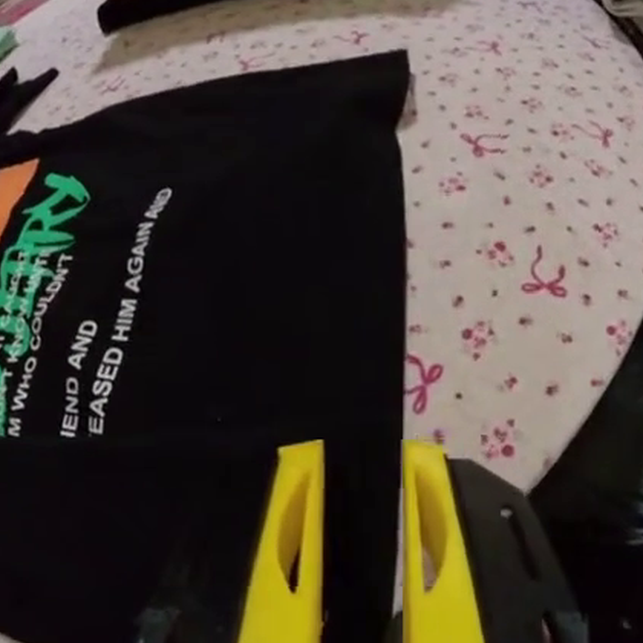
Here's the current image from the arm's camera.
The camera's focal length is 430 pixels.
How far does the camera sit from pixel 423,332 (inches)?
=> 8.6
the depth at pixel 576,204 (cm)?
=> 24.6
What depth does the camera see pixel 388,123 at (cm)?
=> 29.2
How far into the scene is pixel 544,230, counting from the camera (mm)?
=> 238
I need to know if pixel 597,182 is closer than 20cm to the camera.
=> No
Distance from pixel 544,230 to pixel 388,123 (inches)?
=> 5.1
